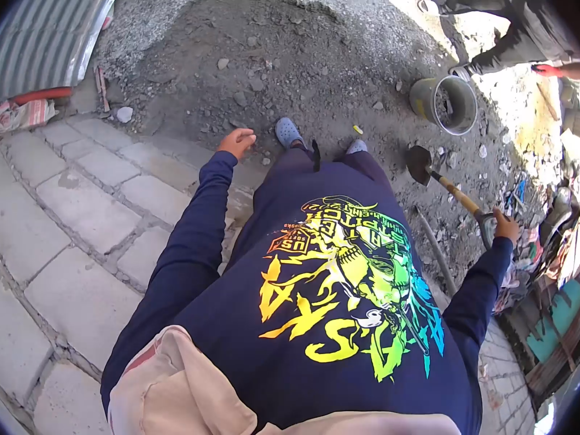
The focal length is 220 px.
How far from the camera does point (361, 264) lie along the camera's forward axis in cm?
20.0

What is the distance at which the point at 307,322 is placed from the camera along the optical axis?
5.77 inches

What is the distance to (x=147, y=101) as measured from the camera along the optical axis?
2.812ft

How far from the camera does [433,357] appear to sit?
5.62 inches

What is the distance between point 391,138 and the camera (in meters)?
1.197

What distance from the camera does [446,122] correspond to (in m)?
0.929

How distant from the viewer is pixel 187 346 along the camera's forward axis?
0.351ft

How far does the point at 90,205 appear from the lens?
44.4 cm

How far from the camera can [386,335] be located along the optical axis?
141 mm

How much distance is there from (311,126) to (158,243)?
1.062 metres

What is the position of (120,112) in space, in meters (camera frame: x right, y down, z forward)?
(-0.880, -0.564, 0.818)

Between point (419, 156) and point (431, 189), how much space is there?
0.382m

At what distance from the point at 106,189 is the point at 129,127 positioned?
22.00 inches

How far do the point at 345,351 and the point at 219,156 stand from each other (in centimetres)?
48.5

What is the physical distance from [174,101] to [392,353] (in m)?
1.359

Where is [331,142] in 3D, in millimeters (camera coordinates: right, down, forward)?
(251, -445, 1263)

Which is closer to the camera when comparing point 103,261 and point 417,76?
point 103,261

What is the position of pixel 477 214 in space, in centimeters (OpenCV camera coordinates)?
(58.7, -1.4, 51.5)

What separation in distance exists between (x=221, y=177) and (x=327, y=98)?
0.973 meters
